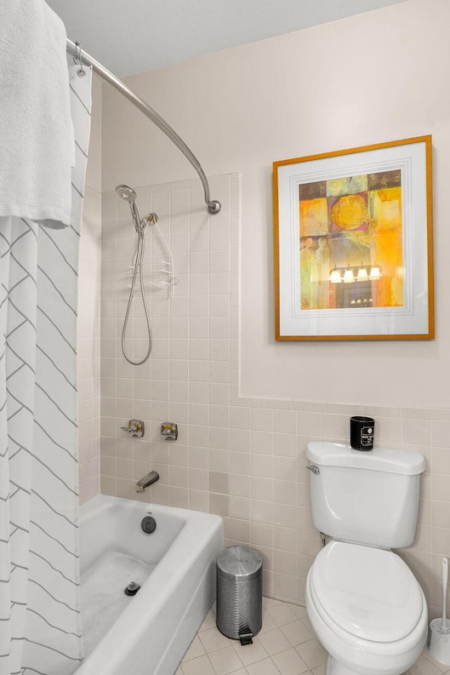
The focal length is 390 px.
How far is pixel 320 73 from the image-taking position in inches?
67.6

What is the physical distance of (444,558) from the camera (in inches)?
61.6

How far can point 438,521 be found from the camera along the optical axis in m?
1.58

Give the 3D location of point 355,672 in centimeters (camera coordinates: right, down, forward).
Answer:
(38, 96, 117)

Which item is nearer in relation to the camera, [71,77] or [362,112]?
[71,77]

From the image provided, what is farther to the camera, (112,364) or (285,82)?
(112,364)

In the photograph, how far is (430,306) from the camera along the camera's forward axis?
61.5 inches

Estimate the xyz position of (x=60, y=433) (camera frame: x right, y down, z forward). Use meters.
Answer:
(-0.37, 0.22, 0.89)

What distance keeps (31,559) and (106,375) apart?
129cm

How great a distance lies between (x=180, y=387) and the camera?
6.44 feet

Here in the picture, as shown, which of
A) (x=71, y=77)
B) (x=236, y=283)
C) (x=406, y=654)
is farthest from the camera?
(x=236, y=283)

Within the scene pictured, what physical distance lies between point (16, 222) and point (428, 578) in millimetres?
1895

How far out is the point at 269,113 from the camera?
1.80 m

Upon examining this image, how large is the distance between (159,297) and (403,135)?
4.27ft

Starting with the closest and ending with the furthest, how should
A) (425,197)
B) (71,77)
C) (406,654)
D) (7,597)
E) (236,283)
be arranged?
1. (7,597)
2. (71,77)
3. (406,654)
4. (425,197)
5. (236,283)

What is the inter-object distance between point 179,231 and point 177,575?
1.48 m

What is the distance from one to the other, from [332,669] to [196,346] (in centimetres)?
131

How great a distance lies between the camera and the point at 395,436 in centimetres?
163

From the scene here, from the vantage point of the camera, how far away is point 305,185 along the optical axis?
5.66 ft

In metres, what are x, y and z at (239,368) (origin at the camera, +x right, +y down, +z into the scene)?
(0.07, 0.14, 1.86)

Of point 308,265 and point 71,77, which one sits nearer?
point 71,77

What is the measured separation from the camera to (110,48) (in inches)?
73.1

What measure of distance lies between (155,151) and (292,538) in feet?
6.54
